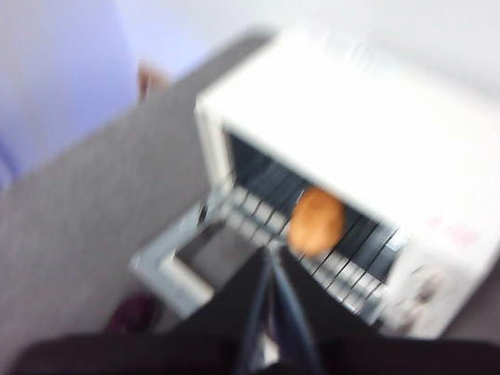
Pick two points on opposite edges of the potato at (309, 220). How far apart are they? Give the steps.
Actual span ≈ 6.3 cm
Endpoints: (291, 215), (343, 232)
Apparent span = sqrt((343 - 291)^2 + (232 - 215)^2) = 55 px
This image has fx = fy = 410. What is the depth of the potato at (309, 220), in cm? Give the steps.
Distance = focal length * actual span / apparent span = 410 * 6.3 / 55 = 47.0 cm
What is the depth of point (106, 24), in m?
1.37
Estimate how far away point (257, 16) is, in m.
0.92
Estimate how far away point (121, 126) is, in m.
0.78
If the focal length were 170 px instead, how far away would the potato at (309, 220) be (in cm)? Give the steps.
Distance = focal length * actual span / apparent span = 170 * 6.3 / 55 = 19.5 cm
